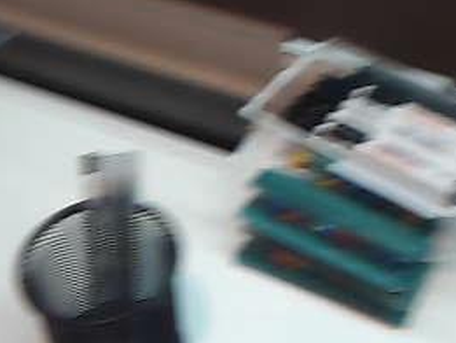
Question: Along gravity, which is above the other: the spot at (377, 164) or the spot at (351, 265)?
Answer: the spot at (377, 164)

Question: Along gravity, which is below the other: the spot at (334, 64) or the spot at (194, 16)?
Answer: the spot at (194, 16)

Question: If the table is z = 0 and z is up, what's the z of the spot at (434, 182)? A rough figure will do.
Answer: 72mm

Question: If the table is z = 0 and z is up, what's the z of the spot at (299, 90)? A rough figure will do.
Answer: 75mm

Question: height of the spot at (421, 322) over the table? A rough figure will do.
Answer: 0mm

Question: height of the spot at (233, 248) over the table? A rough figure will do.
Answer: 0mm

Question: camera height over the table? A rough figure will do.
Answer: 443mm

